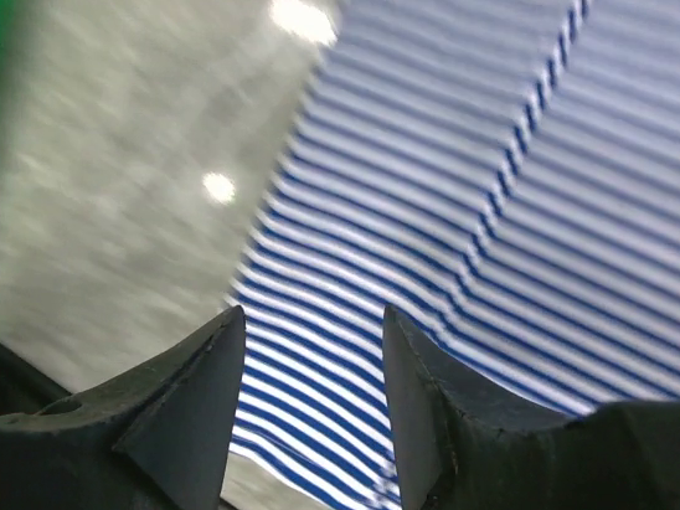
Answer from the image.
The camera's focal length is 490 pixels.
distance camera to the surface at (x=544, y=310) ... 0.23 m.
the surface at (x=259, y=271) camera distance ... 0.26 m.
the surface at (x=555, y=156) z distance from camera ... 0.22 m.
